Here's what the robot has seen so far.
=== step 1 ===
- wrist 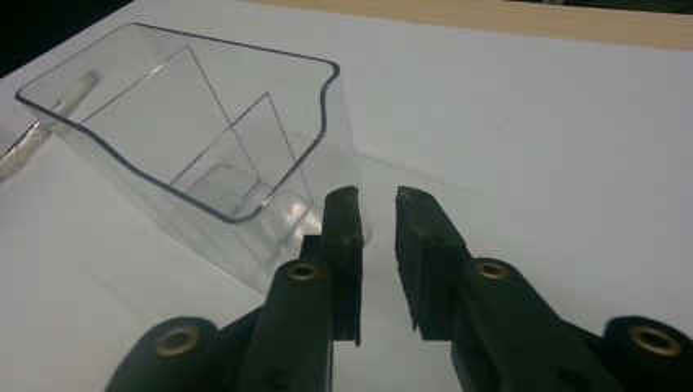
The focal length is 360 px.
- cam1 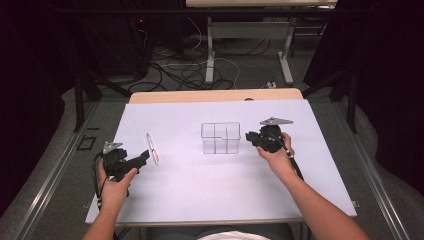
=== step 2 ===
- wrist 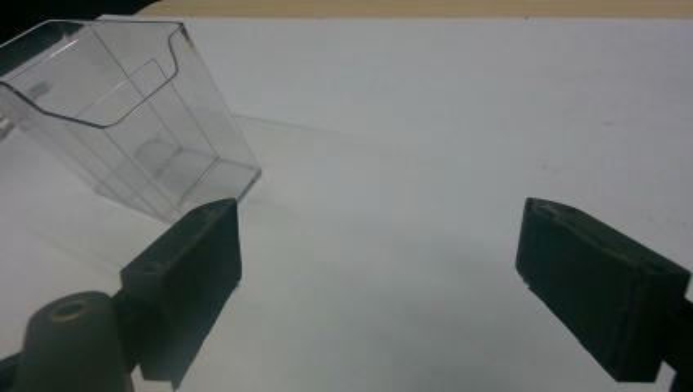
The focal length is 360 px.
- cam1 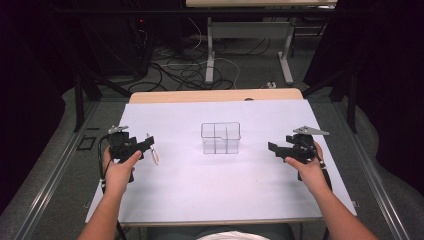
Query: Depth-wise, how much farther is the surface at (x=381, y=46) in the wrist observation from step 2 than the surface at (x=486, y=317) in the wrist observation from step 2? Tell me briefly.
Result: Looks like 16.8 cm.
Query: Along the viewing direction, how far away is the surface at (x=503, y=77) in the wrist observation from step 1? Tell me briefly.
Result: Somewhere near 25.3 cm.
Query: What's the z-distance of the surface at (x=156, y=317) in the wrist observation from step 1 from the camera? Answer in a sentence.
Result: It's about 18.2 cm away.
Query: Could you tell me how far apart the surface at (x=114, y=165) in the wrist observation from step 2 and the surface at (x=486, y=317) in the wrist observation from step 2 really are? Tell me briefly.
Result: Somewhere around 19.6 cm.
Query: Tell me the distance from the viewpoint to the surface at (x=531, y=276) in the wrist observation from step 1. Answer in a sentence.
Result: It's about 16.2 cm away.
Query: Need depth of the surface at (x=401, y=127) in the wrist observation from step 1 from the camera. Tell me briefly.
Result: Somewhere near 23.9 cm.
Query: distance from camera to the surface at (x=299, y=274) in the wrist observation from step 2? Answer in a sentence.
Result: I'd estimate 18.3 cm.
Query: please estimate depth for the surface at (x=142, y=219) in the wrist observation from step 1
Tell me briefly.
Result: Somewhere near 22.7 cm.
